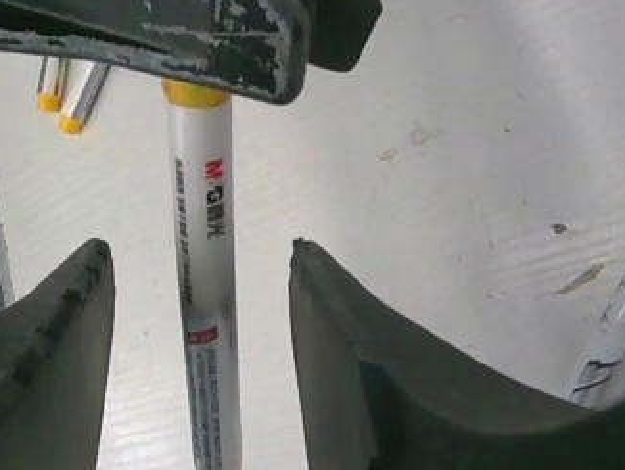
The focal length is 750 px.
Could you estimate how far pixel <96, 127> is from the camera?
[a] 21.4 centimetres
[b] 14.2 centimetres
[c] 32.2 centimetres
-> c
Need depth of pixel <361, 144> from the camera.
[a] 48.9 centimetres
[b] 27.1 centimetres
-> b
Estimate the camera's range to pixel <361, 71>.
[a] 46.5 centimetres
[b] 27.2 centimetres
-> b
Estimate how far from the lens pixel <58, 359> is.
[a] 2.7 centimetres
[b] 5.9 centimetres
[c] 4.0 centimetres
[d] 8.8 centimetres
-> d
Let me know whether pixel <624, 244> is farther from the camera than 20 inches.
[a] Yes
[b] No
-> b
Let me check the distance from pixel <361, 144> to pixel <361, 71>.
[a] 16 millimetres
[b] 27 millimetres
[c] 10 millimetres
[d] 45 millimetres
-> b
